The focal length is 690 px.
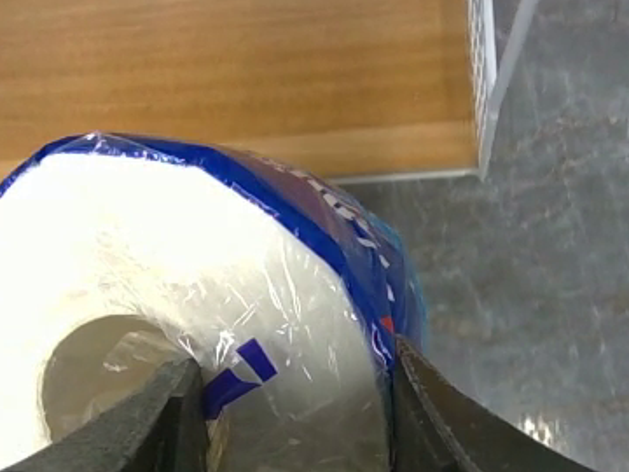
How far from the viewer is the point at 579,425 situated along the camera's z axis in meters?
0.283

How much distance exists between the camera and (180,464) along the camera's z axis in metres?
0.095

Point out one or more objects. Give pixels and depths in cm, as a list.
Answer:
- blue-white paper towel roll (278, 275): 12.3 cm

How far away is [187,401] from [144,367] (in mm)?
32

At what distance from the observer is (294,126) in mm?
316

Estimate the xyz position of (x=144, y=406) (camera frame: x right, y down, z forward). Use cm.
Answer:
(-2.6, 2.6, 10.1)

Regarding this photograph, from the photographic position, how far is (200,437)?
0.367 ft

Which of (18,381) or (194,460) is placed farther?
(18,381)

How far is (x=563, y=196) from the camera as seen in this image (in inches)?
11.93

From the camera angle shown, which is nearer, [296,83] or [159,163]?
[159,163]

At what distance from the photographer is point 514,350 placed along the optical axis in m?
0.293

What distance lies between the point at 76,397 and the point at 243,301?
0.142ft

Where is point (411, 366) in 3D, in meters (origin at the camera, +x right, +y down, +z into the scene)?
(0.017, 0.023, 0.120)

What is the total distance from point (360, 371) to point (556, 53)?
0.246 meters

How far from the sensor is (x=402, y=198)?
1.032ft

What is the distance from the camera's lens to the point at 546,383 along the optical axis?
0.288m

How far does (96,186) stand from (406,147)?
7.76 inches

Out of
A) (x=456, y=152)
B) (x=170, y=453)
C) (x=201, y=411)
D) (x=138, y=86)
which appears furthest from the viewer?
(x=138, y=86)
